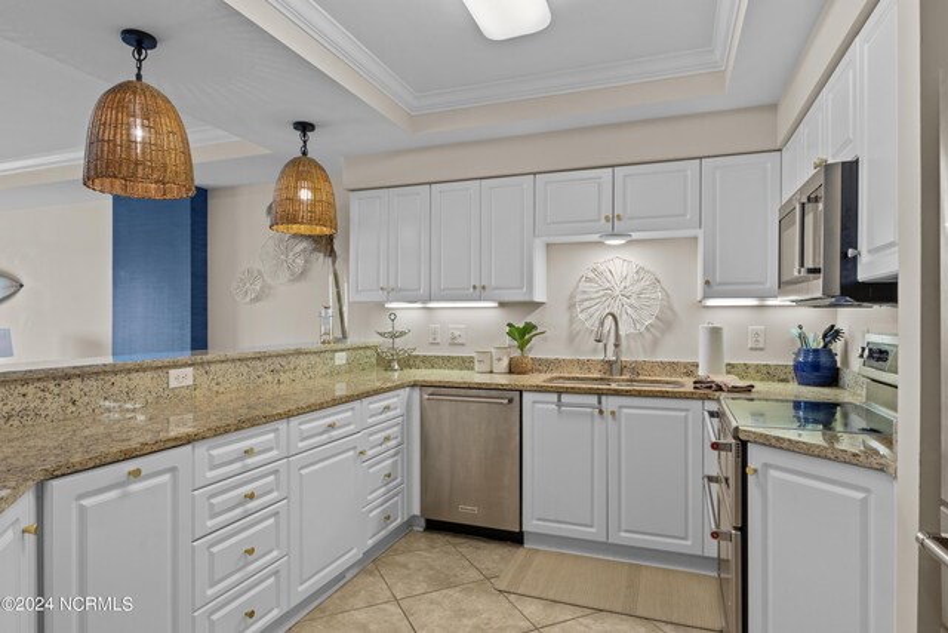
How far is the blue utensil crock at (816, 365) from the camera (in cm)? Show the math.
Edge pixels: (792, 367), (838, 367)
Real size ≈ 22.9 cm
Size in pixels = 838 - 792 = 46 px
Focal length ≈ 530 px
Depth = focal length · real size / size in pixels = 530 · 22.9 / 46 = 263.8 cm
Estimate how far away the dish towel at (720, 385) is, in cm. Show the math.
Edge pixels: (692, 382), (754, 385)
Real size ≈ 31.4 cm
Size in pixels = √((754 - 692)² + (385 - 382)²) = 62 px
Depth = focal length · real size / size in pixels = 530 · 31.4 / 62 = 268.4 cm
